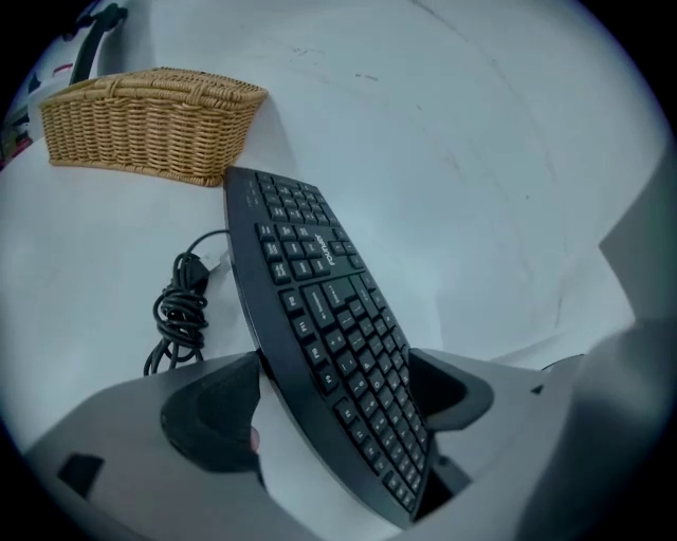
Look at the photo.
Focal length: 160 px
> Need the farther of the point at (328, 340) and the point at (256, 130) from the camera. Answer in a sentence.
The point at (256, 130) sits farther back.
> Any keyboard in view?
yes
